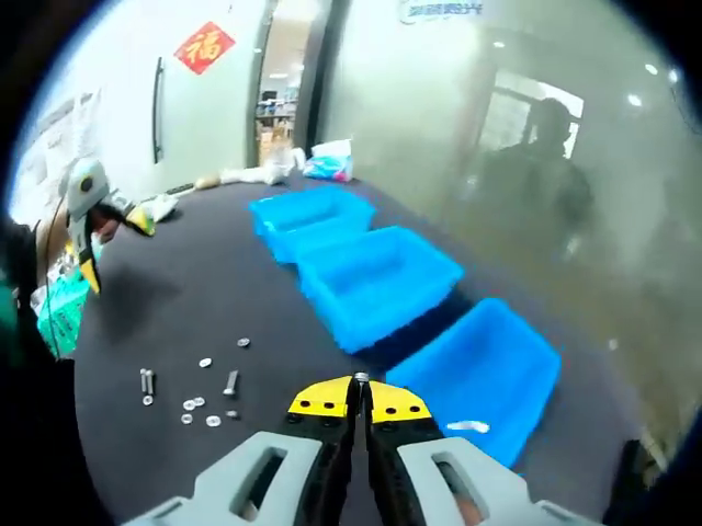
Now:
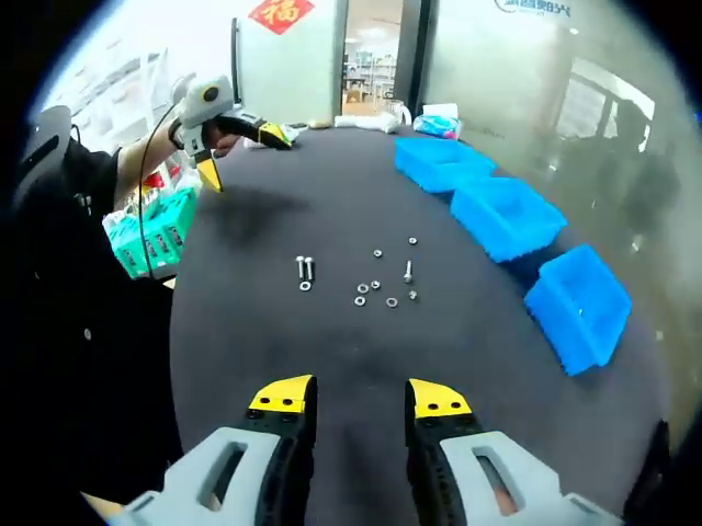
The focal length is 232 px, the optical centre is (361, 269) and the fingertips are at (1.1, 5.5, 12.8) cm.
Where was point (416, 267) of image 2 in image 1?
[244, 377]
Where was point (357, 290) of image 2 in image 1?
[183, 408]
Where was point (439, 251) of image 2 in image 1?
[280, 347]
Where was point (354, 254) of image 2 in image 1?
[190, 362]
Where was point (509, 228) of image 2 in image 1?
[348, 318]
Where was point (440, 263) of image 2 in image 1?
[278, 364]
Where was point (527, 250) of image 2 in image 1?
[396, 326]
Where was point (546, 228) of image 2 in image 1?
[431, 289]
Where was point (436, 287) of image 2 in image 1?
[264, 399]
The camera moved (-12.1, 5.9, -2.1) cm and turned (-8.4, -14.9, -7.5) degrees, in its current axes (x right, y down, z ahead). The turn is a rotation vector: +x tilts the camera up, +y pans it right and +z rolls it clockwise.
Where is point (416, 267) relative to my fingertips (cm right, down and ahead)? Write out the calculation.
In image 1: (244, 377)
Lens distortion: too large to triangulate
Estimated depth ≈ 22.8 cm
Right of the camera = (x - centre x) * depth / focal length = (416 - 361) * 22.8 / 232 = 5.4 cm
Down from the camera = (y - centre y) * depth / focal length = (267 - 269) * 22.8 / 232 = -0.2 cm
From the fingertips = (right, down, depth) - fingertips = (5.4, -0.2, 22.8) - (1.1, 5.5, 12.8) = (4.3, -5.7, 10.0) cm
Would closing now pinch that exact spot? no
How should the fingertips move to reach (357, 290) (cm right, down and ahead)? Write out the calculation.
In image 1: (183, 408)
Lens distortion: too large to triangulate
Estimated depth ≈ 20.5 cm
Right of the camera = (x - centre x) * depth / focal length = (357 - 361) * 20.5 / 232 = -0.4 cm
Down from the camera = (y - centre y) * depth / focal length = (290 - 269) * 20.5 / 232 = 1.9 cm
From the fingertips = (right, down, depth) - fingertips = (-0.4, 1.9, 20.5) - (1.1, 5.5, 12.8) = (-1.5, -3.6, 7.7) cm
Would closing now pinch that exact spot? no
